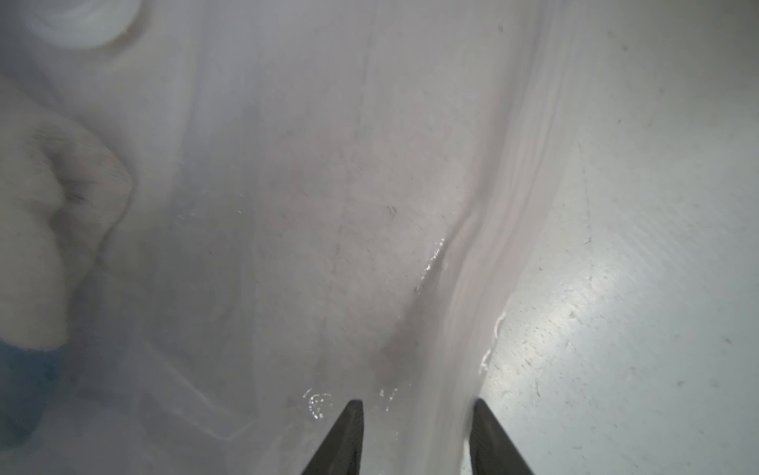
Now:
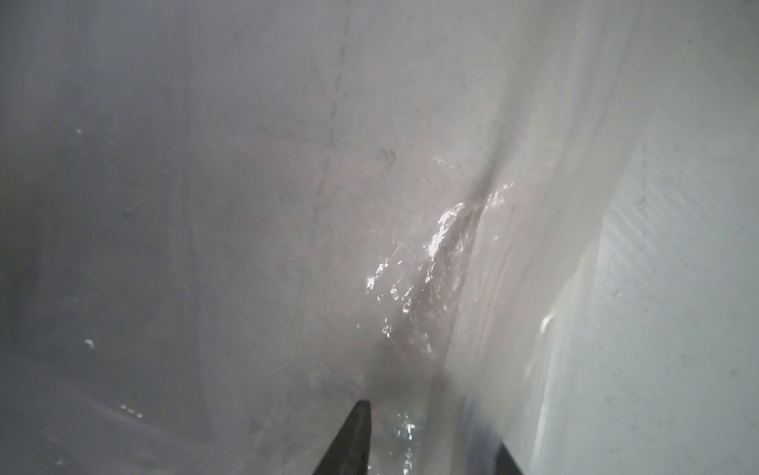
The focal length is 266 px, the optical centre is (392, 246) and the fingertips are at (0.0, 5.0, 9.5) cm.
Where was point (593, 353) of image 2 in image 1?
[554, 363]
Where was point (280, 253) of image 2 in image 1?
[313, 280]
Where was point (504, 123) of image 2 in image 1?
[476, 185]
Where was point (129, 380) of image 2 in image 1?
[202, 369]
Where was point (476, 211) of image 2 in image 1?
[453, 248]
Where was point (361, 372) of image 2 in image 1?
[369, 371]
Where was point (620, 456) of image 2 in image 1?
[583, 453]
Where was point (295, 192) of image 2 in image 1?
[322, 234]
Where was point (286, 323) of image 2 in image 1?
[315, 332]
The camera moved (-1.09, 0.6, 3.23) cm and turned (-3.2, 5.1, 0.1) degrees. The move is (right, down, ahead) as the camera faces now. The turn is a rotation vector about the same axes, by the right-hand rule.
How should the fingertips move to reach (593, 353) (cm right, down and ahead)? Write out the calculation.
Same point in image 1: (554, 363)
Lens distortion: small
Without the rotation = (554, 363) rotated by (3.2, -5.1, -0.1) degrees = (520, 340)
Shift in x = 520 - 593 = -73 px
Pixels from centre = 520 - 392 = 128 px
Depth = (focal length × move right - pixels from centre × move ahead) / shift = (266 × (-1.09) - 128 × 3.23) / (-73) = (-289.94 - 413.44) / (-73) = -703.38 / (-73) = 9.6 cm
Right of the camera ≈ 7.3 cm
Down from the camera ≈ 3.6 cm
Offset = (right, down, depth) - fingertips = (7.3, 3.6, 9.6) - (0.0, 5.0, 9.5) = (7.3, -1.4, 0.1) cm
Between the fingers? no
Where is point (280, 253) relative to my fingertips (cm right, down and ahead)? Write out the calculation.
Same point in image 1: (313, 280)
Lens distortion: small, but non-square pixels can throw off triangulation
Depth ≈ 9.6 cm
Right of the camera = (x - centre x) × depth / focal length = (280 - 392) × 9.6 / 266 = -4.0 cm
Down from the camera = (y - centre y) × depth / focal length = (253 - 246) × 9.6 / 266 = 0.3 cm
Offset = (right, down, depth) - fingertips = (-4.0, 0.3, 9.6) - (0.0, 5.0, 9.5) = (-4.0, -4.7, 0.1) cm
Between the fingers? no
